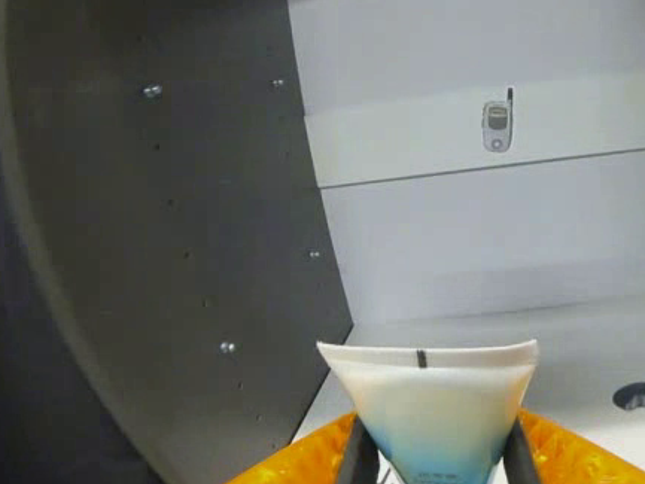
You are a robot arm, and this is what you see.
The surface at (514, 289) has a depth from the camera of 41.1 cm.
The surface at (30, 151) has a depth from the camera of 16.0 cm.
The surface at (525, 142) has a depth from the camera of 36.1 cm.
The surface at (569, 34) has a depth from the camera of 31.9 cm.
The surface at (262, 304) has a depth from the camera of 31.7 cm.
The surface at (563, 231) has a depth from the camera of 37.7 cm.
